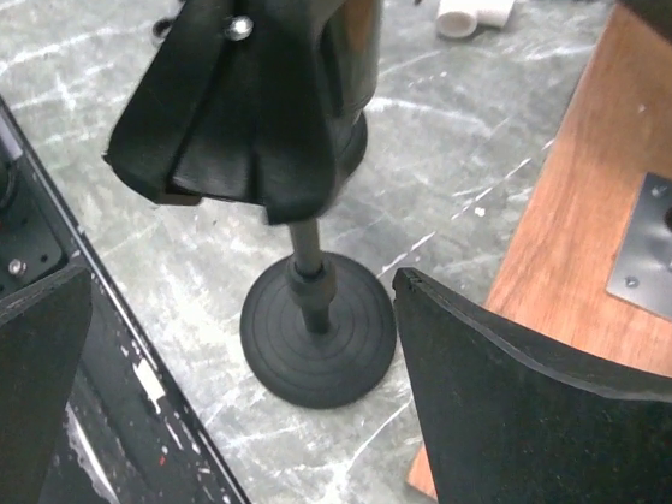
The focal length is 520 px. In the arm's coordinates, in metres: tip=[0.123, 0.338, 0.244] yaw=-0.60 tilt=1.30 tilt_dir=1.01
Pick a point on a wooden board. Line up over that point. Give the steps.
Wooden board: at (655, 119)
Where the gripper would land: (239, 278)
Error right in the picture ≈ 0.274 m
Error up in the picture ≈ 0.182 m
Picture right, in the arm's axes = (cos(yaw), sin(yaw)) = (cos(-0.60), sin(-0.60)) = (0.825, -0.565)
Picture up, in the arm's axes = (-sin(yaw), cos(yaw)) = (0.565, 0.825)
Move = error right × picture right + error up × picture up = 0.274 × (0.825, -0.565) + 0.182 × (0.565, 0.825) = (0.329, -0.005) m
New position = tip + move = (0.123, 0.338) + (0.329, -0.005) = (0.452, 0.333) m
Length of the move = √(0.329² + (-0.005)²) = 0.329 m
Lined up before moving (within 0.02 m)? 0.329 ≥ 0.02, so no
